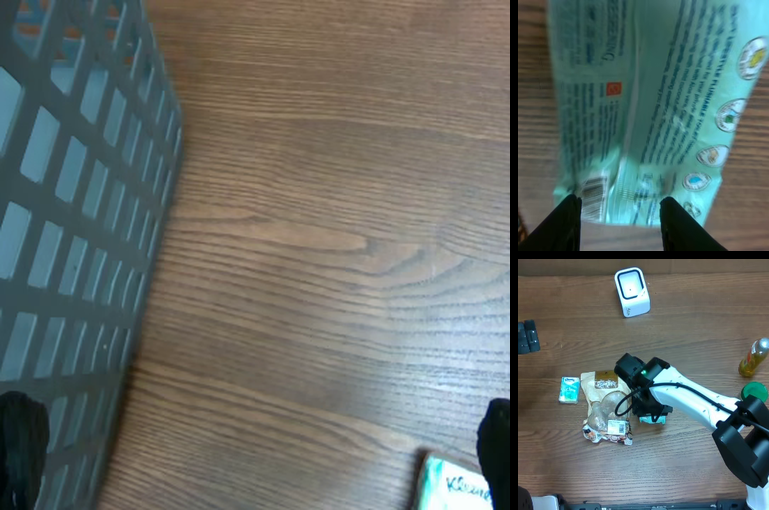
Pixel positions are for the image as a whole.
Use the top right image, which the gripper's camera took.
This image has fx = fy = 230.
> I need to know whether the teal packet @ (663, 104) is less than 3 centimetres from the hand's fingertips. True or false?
False
